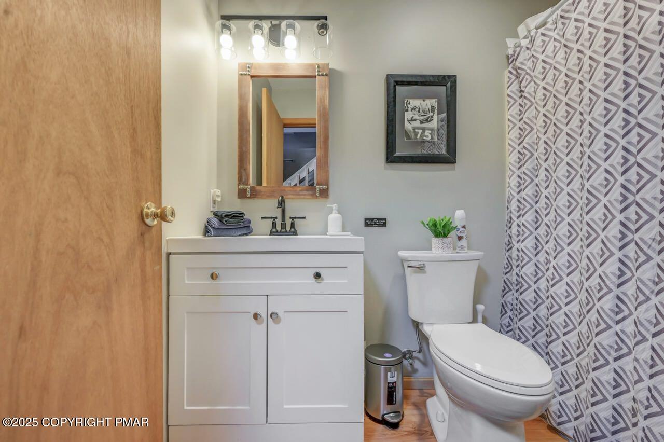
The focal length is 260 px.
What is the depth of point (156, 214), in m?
0.710
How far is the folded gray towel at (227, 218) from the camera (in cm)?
130.5
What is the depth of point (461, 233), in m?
1.319
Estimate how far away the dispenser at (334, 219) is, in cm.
139.0
